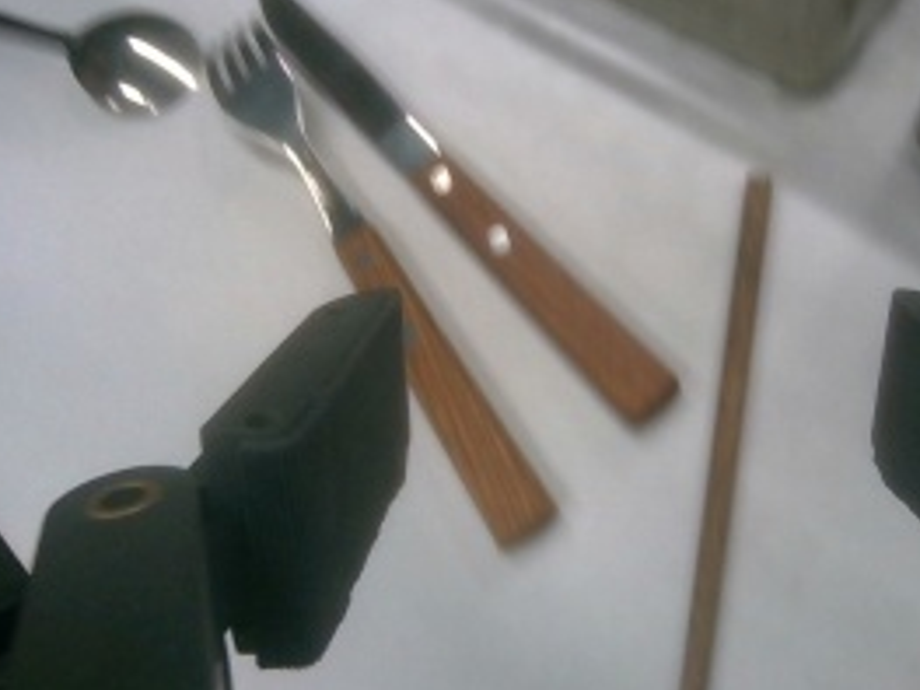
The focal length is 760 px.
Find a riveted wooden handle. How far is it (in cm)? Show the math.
Pixel: (631, 380)
Endpoints: (522, 306), (562, 267)
Span in pixels = √((562 - 522)² + (306 - 267)²) = 56 px
Real span ≈ 1.5 cm
Depth = focal length · real span / span in pixels = 760 · 1.5 / 56 = 20.4 cm
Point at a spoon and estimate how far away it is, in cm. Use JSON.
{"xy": [134, 54], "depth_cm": 27.0}
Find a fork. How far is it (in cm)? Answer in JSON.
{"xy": [250, 82], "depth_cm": 23.6}
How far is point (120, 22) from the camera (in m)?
0.27
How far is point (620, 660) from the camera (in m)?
0.18
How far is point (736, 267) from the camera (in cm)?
19.9
